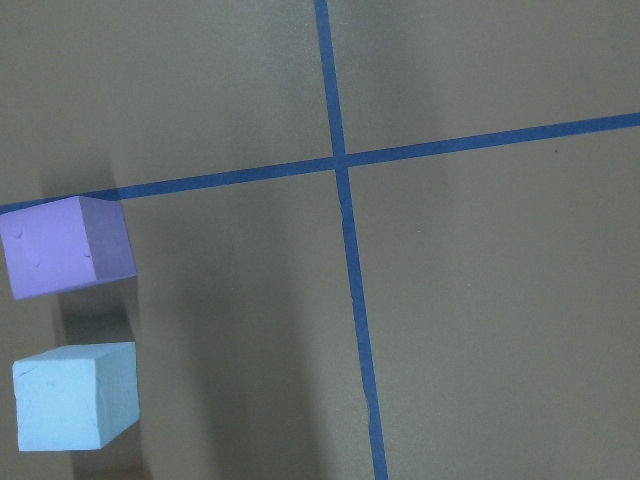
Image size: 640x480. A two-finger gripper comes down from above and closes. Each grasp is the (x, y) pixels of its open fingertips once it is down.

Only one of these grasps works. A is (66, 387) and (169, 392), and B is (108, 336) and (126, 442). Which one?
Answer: B

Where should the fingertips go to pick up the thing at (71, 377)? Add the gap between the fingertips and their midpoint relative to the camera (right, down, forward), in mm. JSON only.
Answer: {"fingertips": [[68, 331], [81, 451]], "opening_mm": 89, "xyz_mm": [-181, 114, 340]}

